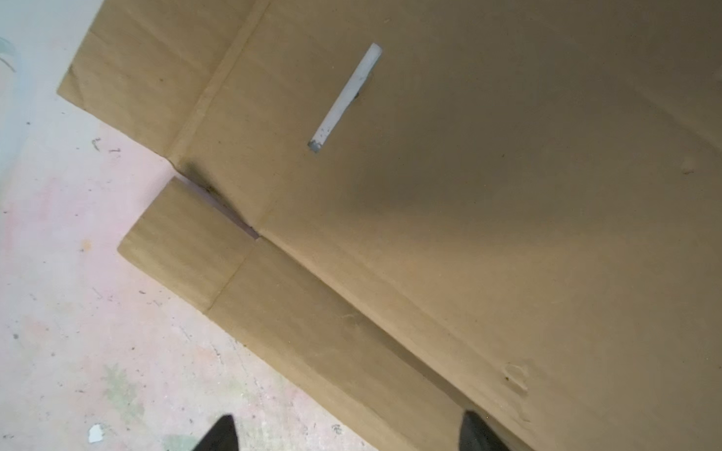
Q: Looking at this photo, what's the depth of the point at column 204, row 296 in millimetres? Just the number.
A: 165
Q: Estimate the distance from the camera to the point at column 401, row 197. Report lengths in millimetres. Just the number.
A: 171
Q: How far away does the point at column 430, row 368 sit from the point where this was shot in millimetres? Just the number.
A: 172
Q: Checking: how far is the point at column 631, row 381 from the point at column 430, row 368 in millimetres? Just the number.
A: 96
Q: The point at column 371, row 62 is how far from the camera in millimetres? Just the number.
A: 171
